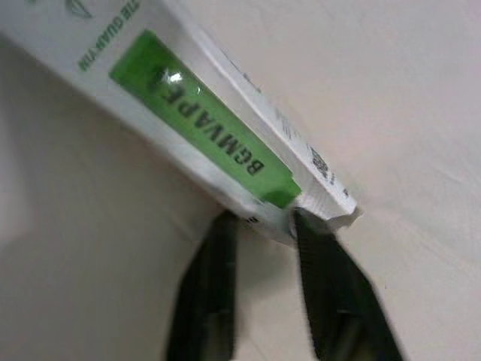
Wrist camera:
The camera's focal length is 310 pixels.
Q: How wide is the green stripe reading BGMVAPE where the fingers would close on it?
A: 0.012 m.
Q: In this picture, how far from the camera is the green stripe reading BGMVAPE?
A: 0.066 m.
